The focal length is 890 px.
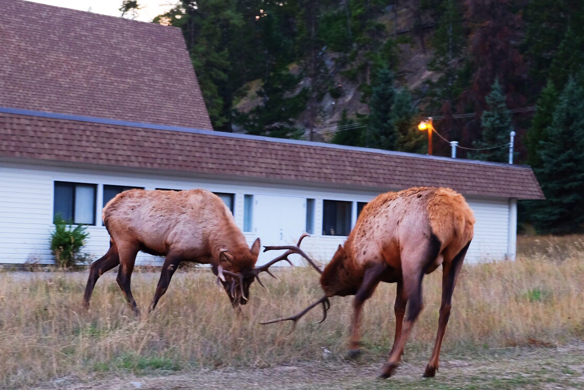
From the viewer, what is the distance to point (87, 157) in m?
23.0

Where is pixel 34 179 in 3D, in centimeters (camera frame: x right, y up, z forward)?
(-679, 41, 2319)

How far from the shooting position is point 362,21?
8069 cm

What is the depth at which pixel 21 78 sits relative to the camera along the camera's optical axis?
29449 mm

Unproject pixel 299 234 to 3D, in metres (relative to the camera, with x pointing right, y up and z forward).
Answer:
(0.24, -1.21, 27.54)

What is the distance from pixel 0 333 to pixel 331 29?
226 feet

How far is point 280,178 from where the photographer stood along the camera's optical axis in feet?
87.0

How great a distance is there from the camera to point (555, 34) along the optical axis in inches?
2381

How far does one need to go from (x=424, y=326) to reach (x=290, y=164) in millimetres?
15456

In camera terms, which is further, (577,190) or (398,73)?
(398,73)

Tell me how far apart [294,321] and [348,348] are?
29.1 inches

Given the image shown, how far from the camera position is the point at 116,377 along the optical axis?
8.60 meters

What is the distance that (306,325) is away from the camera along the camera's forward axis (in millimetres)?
11204

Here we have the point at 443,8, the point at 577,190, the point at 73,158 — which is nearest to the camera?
the point at 73,158

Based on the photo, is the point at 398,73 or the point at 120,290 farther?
the point at 398,73

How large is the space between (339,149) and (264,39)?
38.6 metres

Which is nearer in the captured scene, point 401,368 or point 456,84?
point 401,368

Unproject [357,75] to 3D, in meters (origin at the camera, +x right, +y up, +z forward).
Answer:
(5.49, 10.00, 75.34)

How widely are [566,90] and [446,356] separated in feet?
132

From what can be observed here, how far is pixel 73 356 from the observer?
901cm

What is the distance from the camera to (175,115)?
31.6 meters

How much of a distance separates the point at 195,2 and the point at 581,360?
2272 inches

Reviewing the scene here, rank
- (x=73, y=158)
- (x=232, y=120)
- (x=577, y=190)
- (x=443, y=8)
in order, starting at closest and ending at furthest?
(x=73, y=158)
(x=577, y=190)
(x=232, y=120)
(x=443, y=8)
